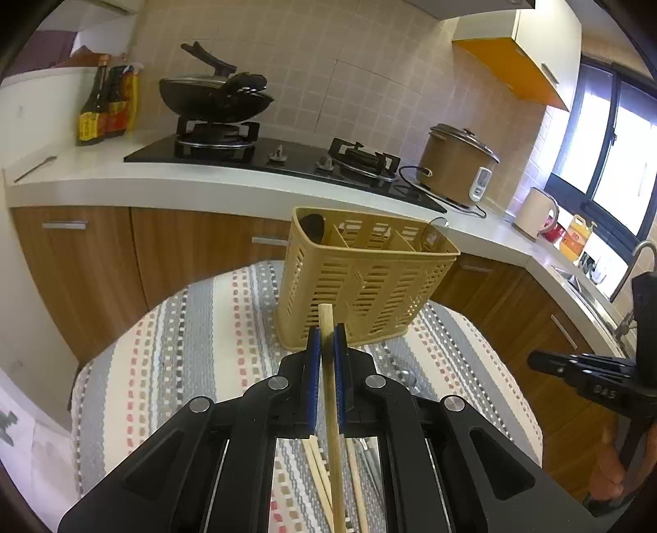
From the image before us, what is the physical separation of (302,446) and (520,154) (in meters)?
1.424

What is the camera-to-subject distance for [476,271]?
61.5 cm

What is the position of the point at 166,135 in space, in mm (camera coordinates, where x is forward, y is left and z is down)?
(565, 487, -410)

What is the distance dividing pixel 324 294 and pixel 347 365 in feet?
0.481

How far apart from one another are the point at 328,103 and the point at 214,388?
921 mm

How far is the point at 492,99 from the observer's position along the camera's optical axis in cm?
82.2

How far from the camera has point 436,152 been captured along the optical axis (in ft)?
2.342

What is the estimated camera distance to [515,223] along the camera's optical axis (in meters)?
0.965

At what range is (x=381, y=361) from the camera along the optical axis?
0.294m

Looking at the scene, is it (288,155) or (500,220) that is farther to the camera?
(500,220)

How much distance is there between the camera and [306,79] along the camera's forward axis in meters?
0.697

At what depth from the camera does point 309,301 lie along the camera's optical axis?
232mm

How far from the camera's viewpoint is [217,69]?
0.416 m

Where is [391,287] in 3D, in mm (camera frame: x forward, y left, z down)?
(249, -63, 16)

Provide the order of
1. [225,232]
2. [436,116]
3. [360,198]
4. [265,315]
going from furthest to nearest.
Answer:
[436,116]
[360,198]
[225,232]
[265,315]

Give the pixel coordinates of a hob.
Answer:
(288, 160)

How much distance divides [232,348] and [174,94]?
525mm

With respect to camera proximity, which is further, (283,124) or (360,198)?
(283,124)
